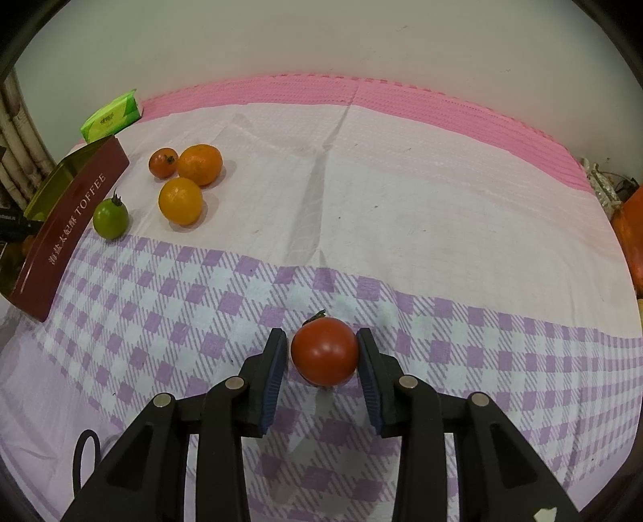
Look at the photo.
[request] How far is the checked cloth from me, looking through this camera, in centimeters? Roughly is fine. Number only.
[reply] 12
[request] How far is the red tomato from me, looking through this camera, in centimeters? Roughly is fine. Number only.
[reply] 10
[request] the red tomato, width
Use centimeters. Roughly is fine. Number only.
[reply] 3
